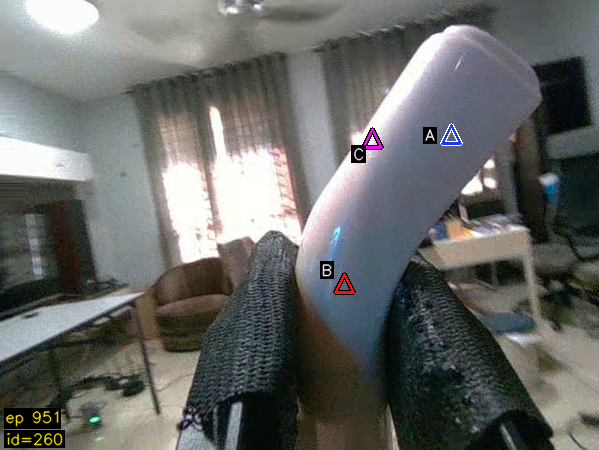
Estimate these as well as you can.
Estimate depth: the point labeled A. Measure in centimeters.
7.3cm, roughly.
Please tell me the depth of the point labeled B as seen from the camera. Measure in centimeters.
Maybe 7.0cm.
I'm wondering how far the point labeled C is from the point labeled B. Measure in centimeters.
I'd say 3.0cm.
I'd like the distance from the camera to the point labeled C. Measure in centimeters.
Estimated at 7.7cm.
